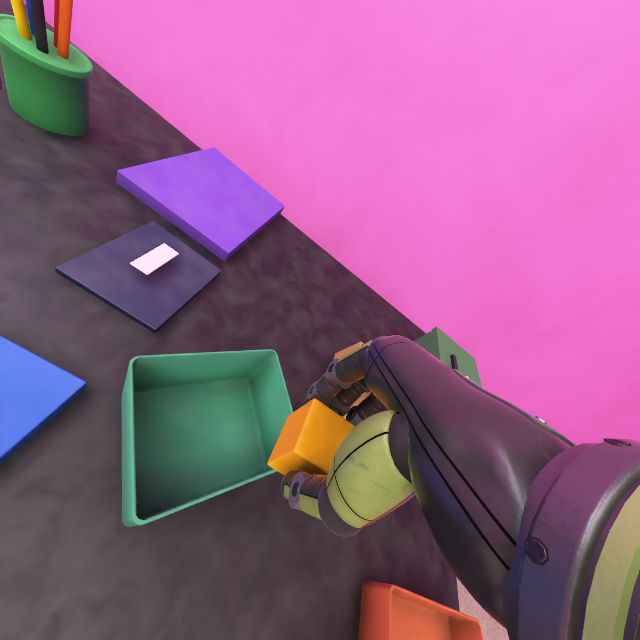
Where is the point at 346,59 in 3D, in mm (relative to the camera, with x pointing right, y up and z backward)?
(67, 659, -658)

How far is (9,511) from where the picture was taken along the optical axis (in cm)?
20.6

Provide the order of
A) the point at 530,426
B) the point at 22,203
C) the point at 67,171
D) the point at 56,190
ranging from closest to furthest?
1. the point at 530,426
2. the point at 22,203
3. the point at 56,190
4. the point at 67,171

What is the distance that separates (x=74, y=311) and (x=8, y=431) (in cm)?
13.7

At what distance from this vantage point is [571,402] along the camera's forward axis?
1.158 metres

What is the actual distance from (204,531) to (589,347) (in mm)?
1335

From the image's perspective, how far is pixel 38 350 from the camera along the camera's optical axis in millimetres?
266

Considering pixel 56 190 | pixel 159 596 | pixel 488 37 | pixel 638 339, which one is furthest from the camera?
pixel 638 339

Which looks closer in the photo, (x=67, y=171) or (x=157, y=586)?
(x=157, y=586)

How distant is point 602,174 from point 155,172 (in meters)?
1.046

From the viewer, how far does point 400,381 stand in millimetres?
102

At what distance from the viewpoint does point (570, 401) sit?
115.6 cm

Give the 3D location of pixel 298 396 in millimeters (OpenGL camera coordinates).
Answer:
(-34, -123, -416)

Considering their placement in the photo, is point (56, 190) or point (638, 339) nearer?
point (56, 190)

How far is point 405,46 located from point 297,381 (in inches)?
31.95

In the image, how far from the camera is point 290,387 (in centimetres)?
41.7

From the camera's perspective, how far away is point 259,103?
763mm

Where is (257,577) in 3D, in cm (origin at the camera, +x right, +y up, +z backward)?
(-6.5, -26.8, -27.0)

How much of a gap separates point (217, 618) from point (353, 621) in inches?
6.37

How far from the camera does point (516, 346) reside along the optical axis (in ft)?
3.450

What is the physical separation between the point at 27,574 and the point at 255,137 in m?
0.991

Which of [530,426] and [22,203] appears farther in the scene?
[22,203]

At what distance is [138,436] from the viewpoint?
27.3 cm
